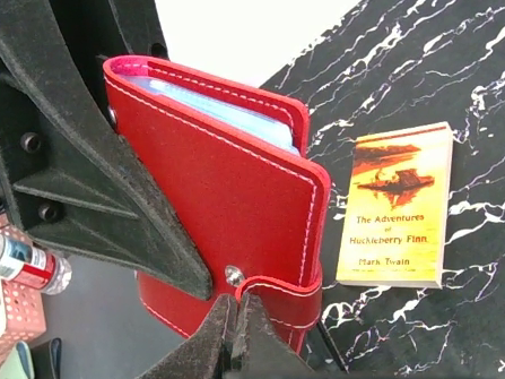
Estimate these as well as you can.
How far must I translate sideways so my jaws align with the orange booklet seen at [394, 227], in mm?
right by 147 millimeters
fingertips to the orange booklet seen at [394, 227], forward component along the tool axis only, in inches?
approx. 10 inches
